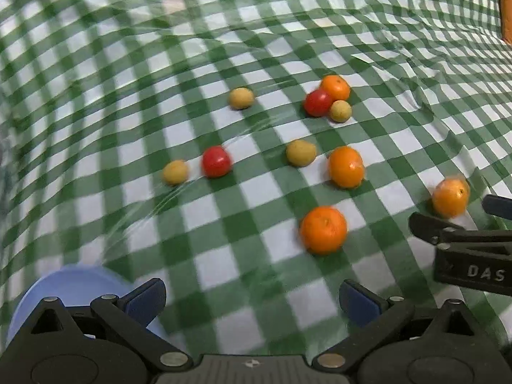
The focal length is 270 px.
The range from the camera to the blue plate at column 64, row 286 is 0.20m.
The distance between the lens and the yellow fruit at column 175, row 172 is 0.26m.
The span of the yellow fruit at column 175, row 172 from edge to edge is 0.03m.
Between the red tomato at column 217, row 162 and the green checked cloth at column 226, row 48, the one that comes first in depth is the red tomato.
